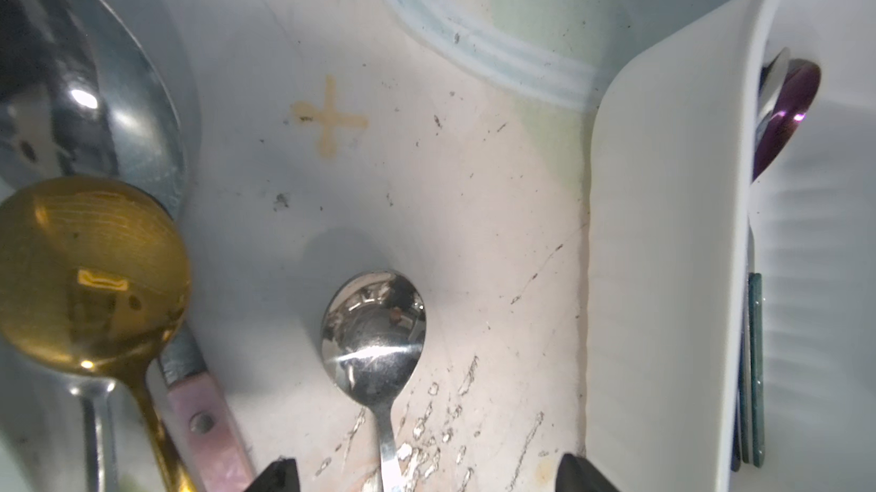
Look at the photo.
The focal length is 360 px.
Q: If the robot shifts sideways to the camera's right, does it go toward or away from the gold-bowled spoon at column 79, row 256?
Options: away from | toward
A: away from
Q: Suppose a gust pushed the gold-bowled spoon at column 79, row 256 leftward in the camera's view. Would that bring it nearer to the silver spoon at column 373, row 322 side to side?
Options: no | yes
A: no
